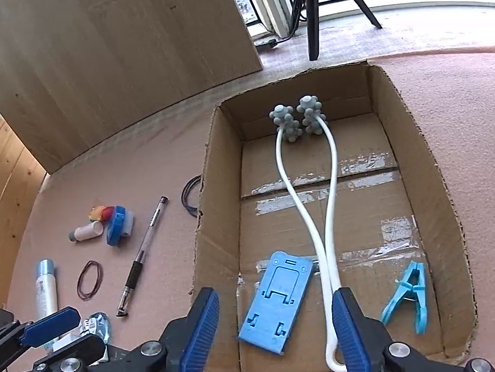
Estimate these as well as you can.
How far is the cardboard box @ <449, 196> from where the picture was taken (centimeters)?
The camera is 15.2 cm from the cardboard box @ <449, 196>.
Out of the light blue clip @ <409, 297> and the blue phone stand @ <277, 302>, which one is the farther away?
the blue phone stand
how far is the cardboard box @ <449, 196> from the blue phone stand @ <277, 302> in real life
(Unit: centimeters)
It's about 14.3 cm.
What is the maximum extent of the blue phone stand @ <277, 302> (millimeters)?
Somewhere around 76 mm.
